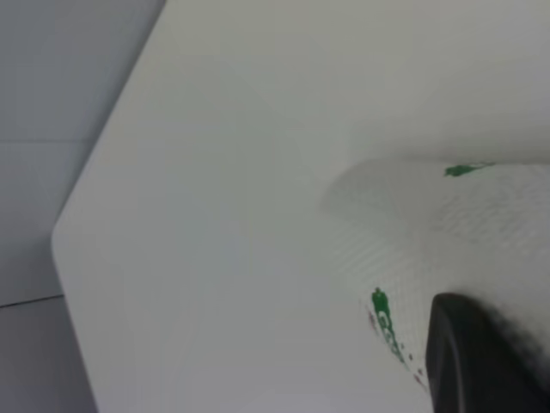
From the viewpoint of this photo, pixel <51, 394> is 688 millimetres away.
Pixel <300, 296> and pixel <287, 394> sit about 68 millimetres from each other.
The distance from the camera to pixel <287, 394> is 331 millimetres.
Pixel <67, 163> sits 595 millimetres from the camera.
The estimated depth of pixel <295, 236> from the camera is 306 millimetres.
